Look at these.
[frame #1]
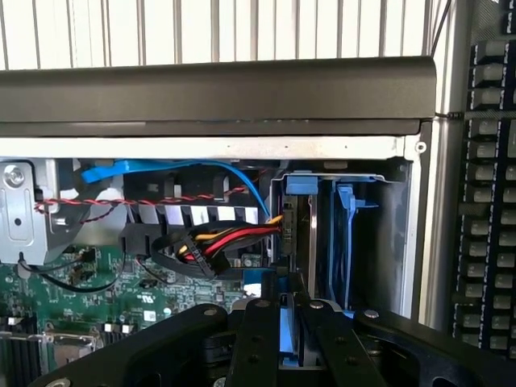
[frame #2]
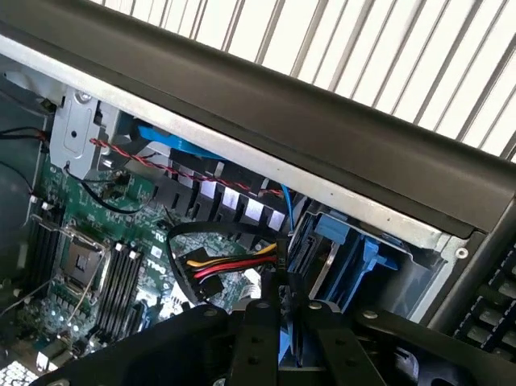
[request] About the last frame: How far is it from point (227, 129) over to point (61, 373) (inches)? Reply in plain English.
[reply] The real-world distance between point (227, 129) and point (61, 373) is approximately 4.7in.
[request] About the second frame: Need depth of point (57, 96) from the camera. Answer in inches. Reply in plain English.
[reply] The camera sees point (57, 96) at a depth of 11.0in.
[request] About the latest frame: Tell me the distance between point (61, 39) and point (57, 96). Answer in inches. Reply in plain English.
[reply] The distance separating point (61, 39) and point (57, 96) is roughly 4.6in.
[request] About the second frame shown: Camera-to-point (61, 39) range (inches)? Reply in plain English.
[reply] The depth of point (61, 39) is 7.1in.
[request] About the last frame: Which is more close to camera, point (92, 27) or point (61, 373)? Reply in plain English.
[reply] For point (92, 27) versus point (61, 373), closer to the camera is point (61, 373).
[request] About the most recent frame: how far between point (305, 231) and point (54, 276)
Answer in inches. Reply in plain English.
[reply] From point (305, 231) to point (54, 276) it is 16.1in.
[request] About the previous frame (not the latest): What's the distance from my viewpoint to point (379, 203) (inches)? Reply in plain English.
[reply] From where the picture was taken, point (379, 203) is about 7.8in away.
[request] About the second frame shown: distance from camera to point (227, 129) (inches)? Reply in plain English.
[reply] Point (227, 129) lies at roughly 6.3in from the camera.
